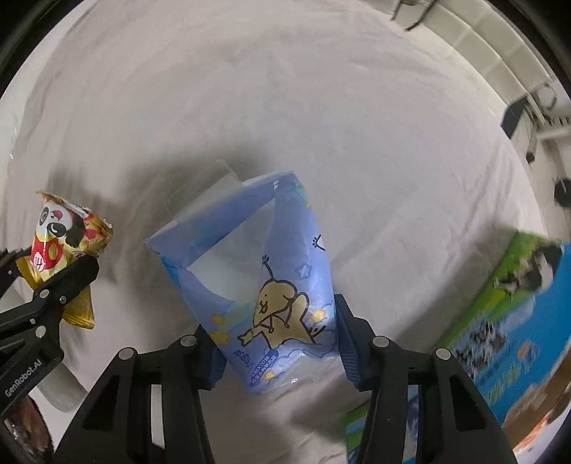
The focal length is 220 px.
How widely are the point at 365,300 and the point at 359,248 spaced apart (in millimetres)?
42

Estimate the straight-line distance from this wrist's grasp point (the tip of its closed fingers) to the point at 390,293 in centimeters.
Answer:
8.9

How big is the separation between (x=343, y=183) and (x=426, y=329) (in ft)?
0.502

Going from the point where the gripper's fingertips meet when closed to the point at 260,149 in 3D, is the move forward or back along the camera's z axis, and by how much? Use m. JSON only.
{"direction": "forward", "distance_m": 0.021}

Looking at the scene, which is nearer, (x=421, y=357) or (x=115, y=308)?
(x=421, y=357)

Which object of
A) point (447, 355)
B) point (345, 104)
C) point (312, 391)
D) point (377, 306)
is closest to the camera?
point (447, 355)

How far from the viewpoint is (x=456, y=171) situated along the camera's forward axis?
13.5cm

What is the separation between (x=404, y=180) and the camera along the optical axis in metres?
0.143

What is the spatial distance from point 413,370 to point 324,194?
0.123 meters

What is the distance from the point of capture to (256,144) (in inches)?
5.91

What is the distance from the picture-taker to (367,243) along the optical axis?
0.153 metres

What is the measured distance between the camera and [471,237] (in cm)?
14.1

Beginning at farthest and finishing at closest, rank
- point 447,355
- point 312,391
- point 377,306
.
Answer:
1. point 312,391
2. point 377,306
3. point 447,355

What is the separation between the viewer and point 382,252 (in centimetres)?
15.3

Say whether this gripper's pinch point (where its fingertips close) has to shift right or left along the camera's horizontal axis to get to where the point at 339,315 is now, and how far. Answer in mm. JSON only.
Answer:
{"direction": "right", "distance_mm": 25}

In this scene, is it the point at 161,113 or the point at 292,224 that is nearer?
the point at 292,224

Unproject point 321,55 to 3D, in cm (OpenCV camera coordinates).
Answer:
(3.1, -15.4, 13.2)

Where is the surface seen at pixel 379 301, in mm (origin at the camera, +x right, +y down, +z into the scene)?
(77, 48, 160)

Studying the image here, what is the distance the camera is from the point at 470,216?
0.138 m

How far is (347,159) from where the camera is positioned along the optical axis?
14.6 centimetres

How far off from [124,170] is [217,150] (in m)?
0.101

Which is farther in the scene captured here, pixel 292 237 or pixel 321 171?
pixel 321 171

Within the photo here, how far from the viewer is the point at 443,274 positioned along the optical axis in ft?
0.495

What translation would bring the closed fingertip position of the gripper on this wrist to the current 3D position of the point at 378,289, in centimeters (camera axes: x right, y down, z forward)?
(7.2, 0.1, 2.9)

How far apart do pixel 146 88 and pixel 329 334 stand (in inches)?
10.05

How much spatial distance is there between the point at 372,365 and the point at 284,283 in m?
0.047

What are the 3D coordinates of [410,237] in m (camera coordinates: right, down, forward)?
(0.097, -0.003, 0.149)
